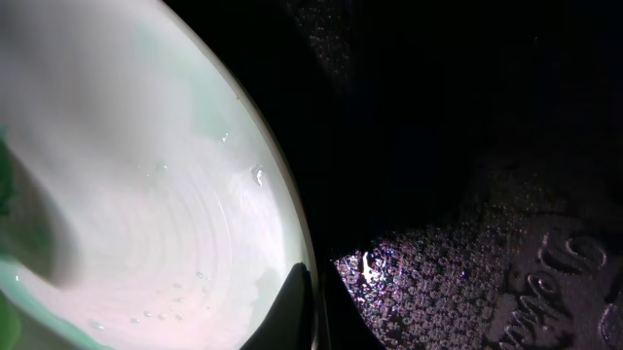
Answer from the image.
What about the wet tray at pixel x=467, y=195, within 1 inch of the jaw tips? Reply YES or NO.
NO
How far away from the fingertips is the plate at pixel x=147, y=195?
about 6.6 centimeters
